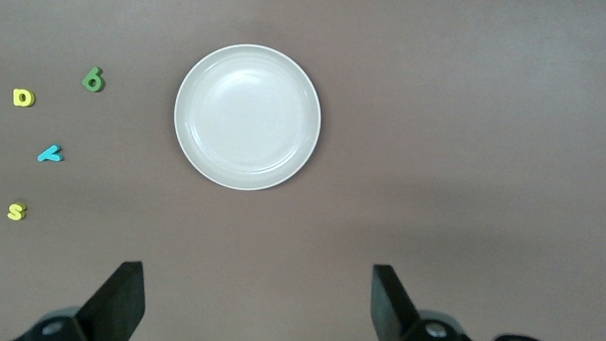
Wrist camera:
How far forward of the tool tip is the beige plate at (247, 117), along the tool axis? Tell me briefly.
0.390 metres along the approach axis.
Looking at the image, is the beige plate at (247, 117) situated on the gripper's left or right? Tell me briefly.
Left, no doubt.
Teleop check: in the wrist view, should I jog up or down to line up with the beige plate at (247, 117), and how far? Tell me briefly.
Just 0.035 metres up.
